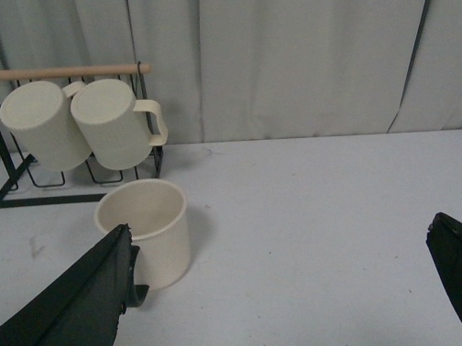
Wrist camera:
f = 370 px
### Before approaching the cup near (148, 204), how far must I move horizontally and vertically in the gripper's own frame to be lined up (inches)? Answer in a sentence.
To line the gripper up with the cup near (148, 204) in its own frame, it should move 4.4in left and 8.1in down.

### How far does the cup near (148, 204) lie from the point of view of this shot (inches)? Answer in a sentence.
The camera sees the cup near (148, 204) at a depth of 16.9in.

